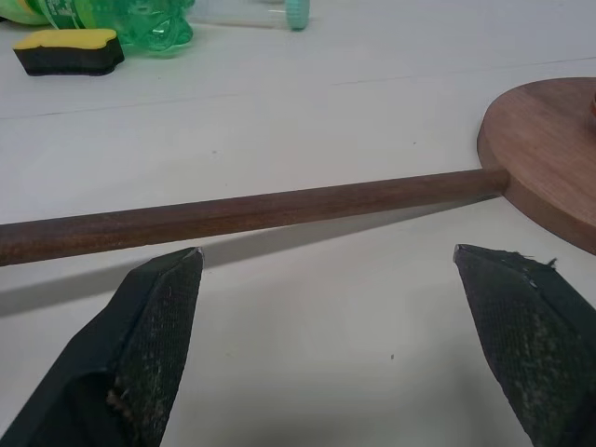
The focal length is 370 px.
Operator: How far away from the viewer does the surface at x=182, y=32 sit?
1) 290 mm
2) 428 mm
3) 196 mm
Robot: 1)
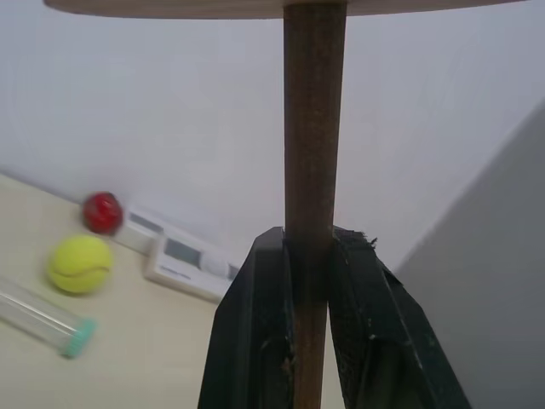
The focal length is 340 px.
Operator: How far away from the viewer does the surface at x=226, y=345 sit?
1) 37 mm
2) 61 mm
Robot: 2)
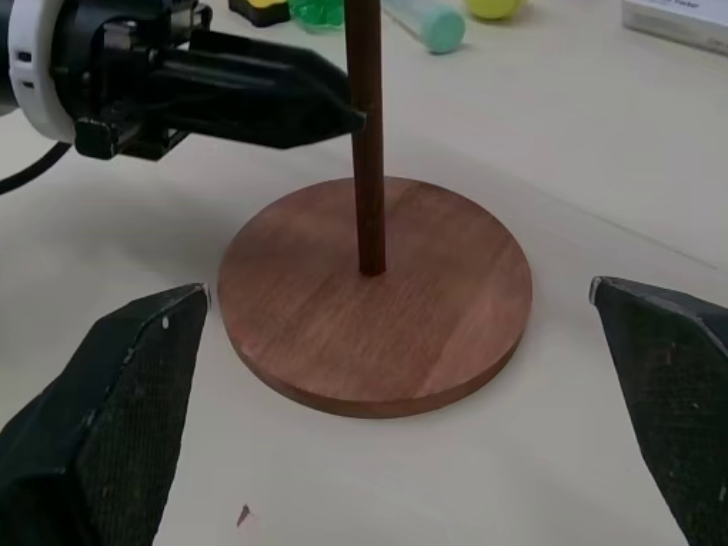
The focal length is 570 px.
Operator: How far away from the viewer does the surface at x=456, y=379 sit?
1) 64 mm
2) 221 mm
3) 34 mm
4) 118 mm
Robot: 2)
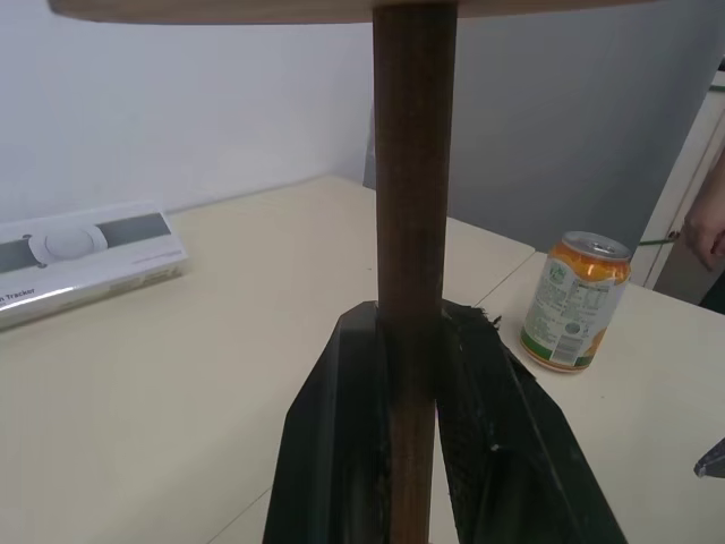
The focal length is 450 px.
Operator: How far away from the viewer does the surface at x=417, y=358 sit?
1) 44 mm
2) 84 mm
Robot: 2)
